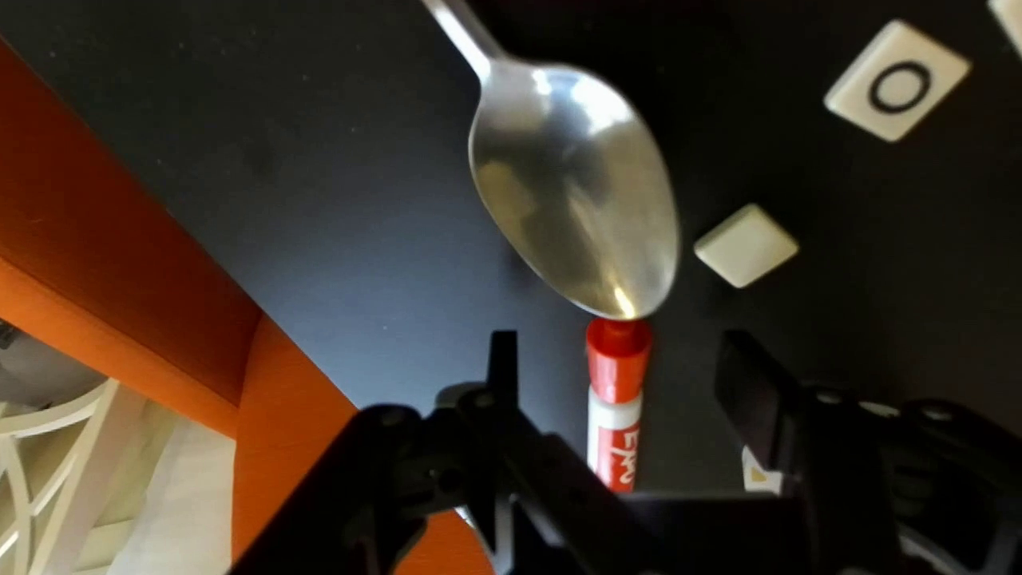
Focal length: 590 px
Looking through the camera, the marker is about 7.2 inches away.
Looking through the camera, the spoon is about 5.2 inches away.
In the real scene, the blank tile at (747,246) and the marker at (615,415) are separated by 2.6 inches, point to point.
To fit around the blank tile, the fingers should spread 0.8 inches.
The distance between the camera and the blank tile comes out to 5.9 inches.
